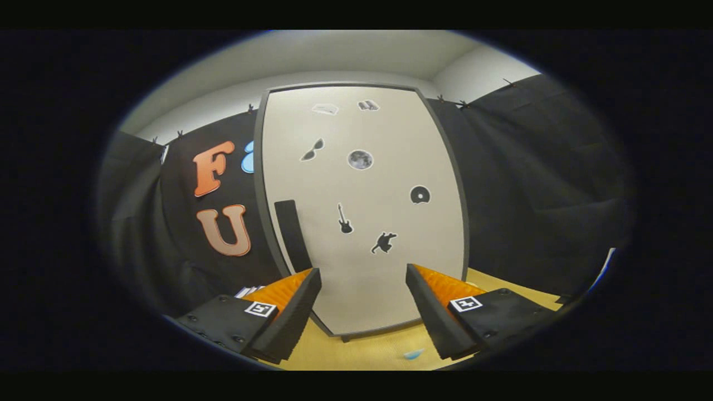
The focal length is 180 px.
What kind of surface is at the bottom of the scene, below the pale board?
It is a yellowish, wood-coloured surface.
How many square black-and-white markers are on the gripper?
There are two square markers, one on each side of the gripper.
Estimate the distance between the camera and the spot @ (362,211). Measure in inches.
Approximately 11.8 inches
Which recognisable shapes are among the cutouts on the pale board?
They include sunglasses, a moon, a vinyl record and a guitar.
